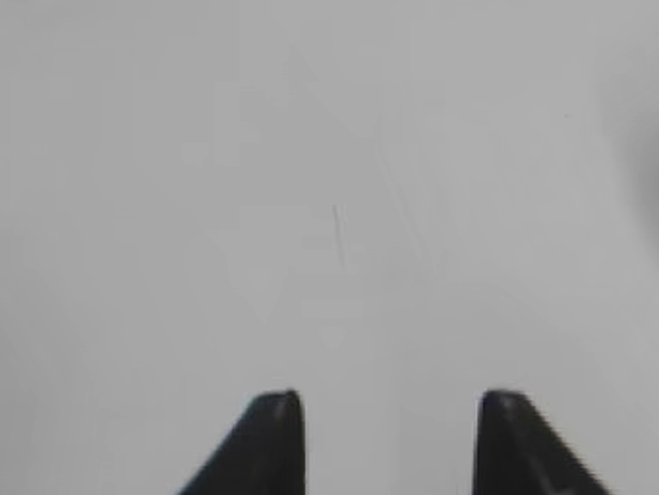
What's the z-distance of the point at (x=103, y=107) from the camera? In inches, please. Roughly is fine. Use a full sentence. From where the picture was taken, the point at (x=103, y=107) is about 22 in away.
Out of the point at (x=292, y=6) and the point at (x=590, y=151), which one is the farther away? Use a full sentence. Out of the point at (x=292, y=6) and the point at (x=590, y=151), the one further from the camera is the point at (x=292, y=6).
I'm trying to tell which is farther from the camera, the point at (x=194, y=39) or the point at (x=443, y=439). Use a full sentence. Of the point at (x=194, y=39) and the point at (x=443, y=439), the camera is farther from the point at (x=194, y=39).
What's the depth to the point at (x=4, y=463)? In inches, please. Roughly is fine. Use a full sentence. Measured from the camera, the point at (x=4, y=463) is 16 in away.
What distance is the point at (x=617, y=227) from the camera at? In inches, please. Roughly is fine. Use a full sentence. In this image, the depth of the point at (x=617, y=227) is roughly 18 in.
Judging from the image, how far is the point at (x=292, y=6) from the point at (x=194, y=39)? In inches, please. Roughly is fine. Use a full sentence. The point at (x=292, y=6) and the point at (x=194, y=39) are 3 in apart.
